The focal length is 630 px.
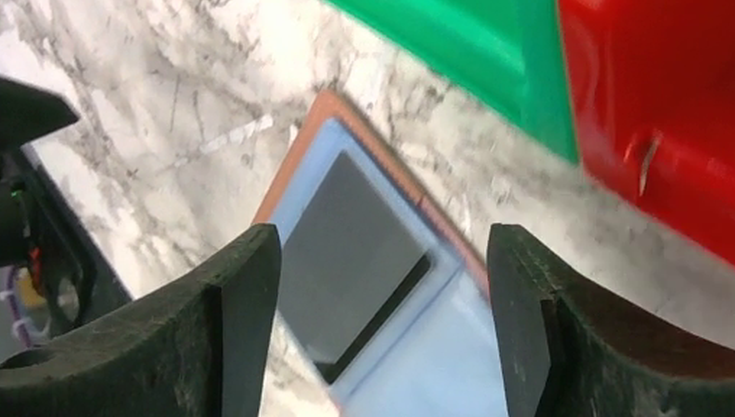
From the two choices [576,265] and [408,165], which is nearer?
[576,265]

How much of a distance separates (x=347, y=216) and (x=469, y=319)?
59 millimetres

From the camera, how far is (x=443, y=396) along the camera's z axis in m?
0.212

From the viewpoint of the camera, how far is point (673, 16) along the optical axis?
95 mm

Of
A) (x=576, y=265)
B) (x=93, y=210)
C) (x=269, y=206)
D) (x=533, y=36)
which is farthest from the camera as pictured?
(x=93, y=210)

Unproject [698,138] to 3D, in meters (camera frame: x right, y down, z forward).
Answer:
(0.063, -0.013, 0.114)

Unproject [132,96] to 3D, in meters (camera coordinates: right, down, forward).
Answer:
(-0.131, -0.063, 0.357)

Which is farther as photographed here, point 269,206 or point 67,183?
point 67,183

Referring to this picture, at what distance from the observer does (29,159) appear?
494mm

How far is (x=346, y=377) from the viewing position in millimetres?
251

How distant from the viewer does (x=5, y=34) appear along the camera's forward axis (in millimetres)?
492

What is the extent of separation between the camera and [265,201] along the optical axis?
278 millimetres

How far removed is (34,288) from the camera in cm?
50.2

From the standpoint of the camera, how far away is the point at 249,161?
287mm

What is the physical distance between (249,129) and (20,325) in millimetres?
377

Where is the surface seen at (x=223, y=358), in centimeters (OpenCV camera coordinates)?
(-2.2, 2.3, 10.2)

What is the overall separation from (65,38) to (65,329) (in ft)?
0.677

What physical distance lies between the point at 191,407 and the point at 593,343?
5.4 centimetres

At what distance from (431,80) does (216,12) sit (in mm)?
130

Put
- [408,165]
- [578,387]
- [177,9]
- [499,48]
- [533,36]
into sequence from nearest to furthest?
1. [578,387]
2. [533,36]
3. [499,48]
4. [408,165]
5. [177,9]

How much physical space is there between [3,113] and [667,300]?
239 mm

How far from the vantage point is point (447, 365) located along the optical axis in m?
0.210

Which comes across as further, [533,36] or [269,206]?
[269,206]
